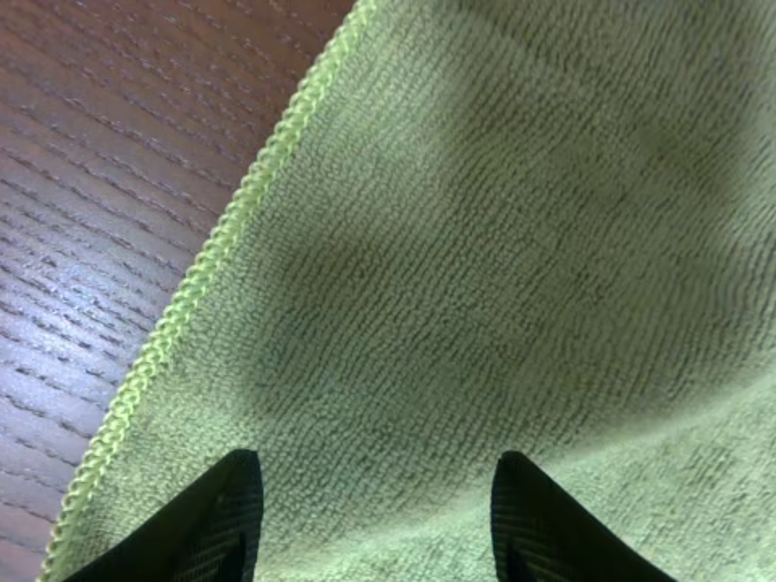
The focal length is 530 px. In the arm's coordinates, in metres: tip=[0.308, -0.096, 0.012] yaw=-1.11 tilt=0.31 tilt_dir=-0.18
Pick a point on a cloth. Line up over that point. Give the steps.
Cloth: pixel (542, 257)
Spot straight below the gripper: (349, 420)
Offset right in the image ≈ 0.044 m
Offset up in the image ≈ 0.036 m
Image right, in the arm's axes = (cos(yaw), sin(yaw)) = (cos(-1.11), sin(-1.11)) = (0.445, -0.896)
Image up, in the arm's axes = (-sin(yaw), cos(yaw)) = (0.896, 0.445)
Move = offset right × image right + offset up × image up = 0.044 × (0.445, -0.896) + 0.036 × (0.896, 0.445) = (0.052, -0.023) m
Goal = tip + move = (0.308, -0.096) + (0.052, -0.023) = (0.360, -0.119) m
Distance to move = √(0.052² + (-0.023)²) = 0.057 m
Already lined up (within 0.02 m)? 0.057 ≥ 0.02, so no
